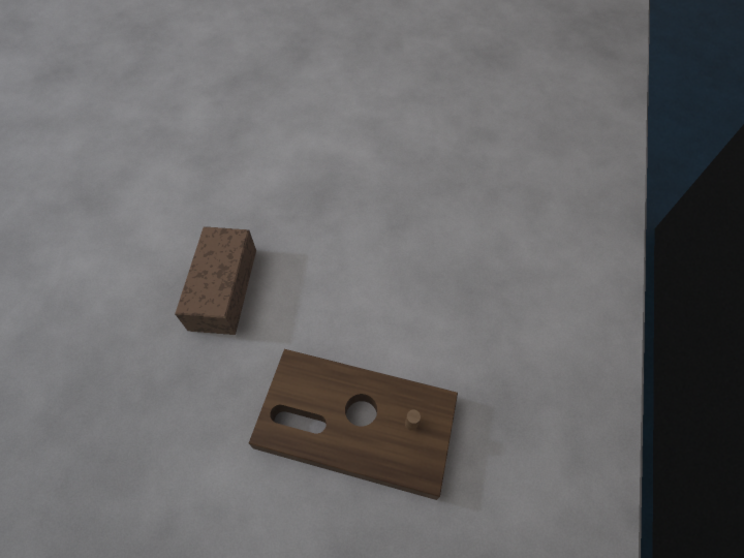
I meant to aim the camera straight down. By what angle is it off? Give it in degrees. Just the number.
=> 31
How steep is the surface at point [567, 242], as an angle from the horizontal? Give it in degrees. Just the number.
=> 0
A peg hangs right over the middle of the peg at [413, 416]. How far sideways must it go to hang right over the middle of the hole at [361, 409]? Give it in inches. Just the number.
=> 1
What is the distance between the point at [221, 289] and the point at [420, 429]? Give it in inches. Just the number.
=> 5
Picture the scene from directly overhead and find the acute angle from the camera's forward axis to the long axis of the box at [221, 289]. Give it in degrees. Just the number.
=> 4
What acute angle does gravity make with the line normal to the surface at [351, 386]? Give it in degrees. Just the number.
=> 0
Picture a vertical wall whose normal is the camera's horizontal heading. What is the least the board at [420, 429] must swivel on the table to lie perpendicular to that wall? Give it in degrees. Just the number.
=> 76
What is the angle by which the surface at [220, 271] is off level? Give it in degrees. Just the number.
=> 0
